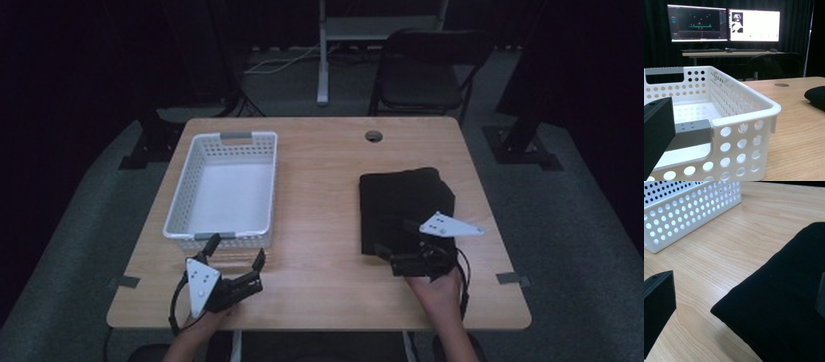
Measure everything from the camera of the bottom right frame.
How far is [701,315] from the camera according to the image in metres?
0.191

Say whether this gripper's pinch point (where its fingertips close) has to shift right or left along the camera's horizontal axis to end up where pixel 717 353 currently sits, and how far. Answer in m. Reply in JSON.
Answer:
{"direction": "left", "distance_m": 0.021}

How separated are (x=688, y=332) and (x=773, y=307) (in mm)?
97

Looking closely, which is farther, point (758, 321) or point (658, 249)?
point (658, 249)

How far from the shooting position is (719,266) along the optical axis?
0.254 metres

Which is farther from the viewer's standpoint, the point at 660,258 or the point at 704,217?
the point at 704,217

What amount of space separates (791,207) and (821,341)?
1.087ft

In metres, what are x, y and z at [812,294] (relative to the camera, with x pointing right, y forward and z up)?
(0.071, 0.151, -0.021)

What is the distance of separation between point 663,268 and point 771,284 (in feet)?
0.616

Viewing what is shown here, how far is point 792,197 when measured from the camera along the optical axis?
16.63 inches

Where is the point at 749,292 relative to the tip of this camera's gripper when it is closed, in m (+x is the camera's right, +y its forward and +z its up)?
(0.009, 0.046, -0.014)

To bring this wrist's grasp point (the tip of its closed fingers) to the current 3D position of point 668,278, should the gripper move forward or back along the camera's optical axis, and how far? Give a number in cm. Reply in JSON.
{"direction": "back", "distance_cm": 2.6}

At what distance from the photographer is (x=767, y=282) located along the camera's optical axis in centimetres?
16.4

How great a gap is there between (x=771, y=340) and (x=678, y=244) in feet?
0.846

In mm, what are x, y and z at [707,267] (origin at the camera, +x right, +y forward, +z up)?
(-42, 255, 6)

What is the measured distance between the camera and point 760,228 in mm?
323

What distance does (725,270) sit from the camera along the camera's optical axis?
0.245 metres

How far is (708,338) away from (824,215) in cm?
32.3

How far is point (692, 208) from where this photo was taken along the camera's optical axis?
322 mm

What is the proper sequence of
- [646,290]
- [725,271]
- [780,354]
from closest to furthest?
1. [646,290]
2. [780,354]
3. [725,271]

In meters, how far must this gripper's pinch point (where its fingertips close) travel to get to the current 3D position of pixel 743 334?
0.052

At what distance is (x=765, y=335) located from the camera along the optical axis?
0.425ft

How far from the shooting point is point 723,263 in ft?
0.844

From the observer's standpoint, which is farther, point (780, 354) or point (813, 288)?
point (813, 288)

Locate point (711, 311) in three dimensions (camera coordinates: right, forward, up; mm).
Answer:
(-23, 161, -39)

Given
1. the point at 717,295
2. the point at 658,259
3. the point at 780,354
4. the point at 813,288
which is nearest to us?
the point at 780,354

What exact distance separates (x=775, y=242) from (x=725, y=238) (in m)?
0.094
